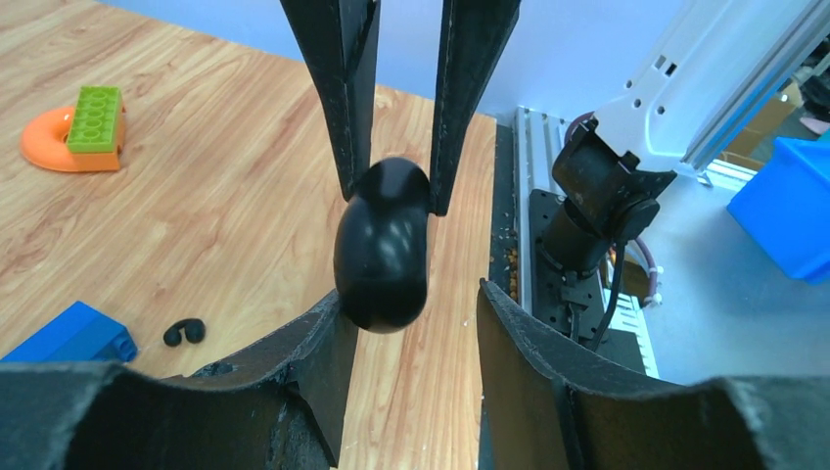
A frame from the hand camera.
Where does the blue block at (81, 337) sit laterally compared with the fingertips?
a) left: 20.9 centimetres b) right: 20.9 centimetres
a
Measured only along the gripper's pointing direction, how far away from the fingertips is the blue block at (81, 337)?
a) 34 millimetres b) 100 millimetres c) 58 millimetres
a
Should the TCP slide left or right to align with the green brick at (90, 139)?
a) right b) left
b
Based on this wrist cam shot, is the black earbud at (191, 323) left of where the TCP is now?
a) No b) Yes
b
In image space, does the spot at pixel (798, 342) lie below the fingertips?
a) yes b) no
a
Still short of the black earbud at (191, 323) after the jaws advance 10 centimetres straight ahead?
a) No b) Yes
a
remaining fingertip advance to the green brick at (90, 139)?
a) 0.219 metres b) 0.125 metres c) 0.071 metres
a
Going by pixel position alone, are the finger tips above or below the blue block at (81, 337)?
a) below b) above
b
